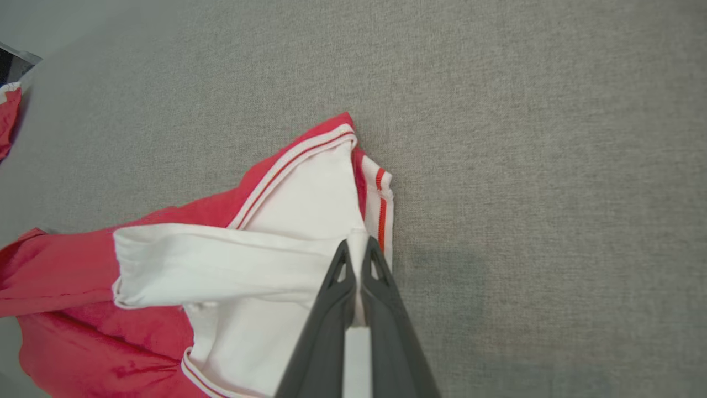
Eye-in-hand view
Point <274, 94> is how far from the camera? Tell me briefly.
From where the picture was taken, point <274, 94> is about 0.181 m away.
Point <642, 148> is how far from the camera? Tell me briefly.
From where the picture was taken, point <642, 148> is about 0.116 m away.
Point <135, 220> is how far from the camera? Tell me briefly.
From where the picture was taken, point <135, 220> is about 0.204 m away.
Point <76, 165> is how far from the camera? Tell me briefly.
From where the picture was taken, point <76, 165> is about 0.254 m away.
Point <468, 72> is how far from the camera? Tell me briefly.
From where the picture was taken, point <468, 72> is about 0.145 m away.
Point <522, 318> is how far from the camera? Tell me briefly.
From where the picture was taken, point <522, 318> is about 0.122 m away.
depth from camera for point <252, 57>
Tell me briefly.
Along the camera's viewing axis, point <252, 57> is 0.197 m out.
